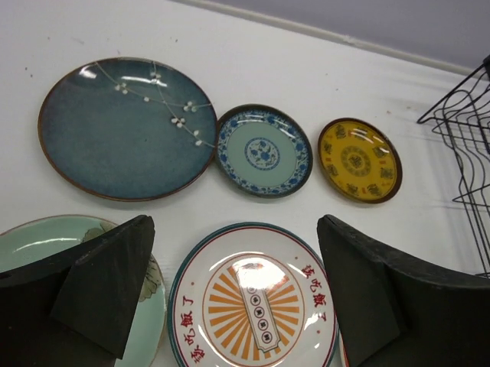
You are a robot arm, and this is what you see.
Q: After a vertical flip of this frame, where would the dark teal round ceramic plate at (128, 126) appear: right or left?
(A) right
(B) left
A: (B)
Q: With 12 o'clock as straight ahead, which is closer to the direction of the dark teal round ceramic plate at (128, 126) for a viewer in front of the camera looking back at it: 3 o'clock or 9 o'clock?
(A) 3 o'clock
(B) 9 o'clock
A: (A)
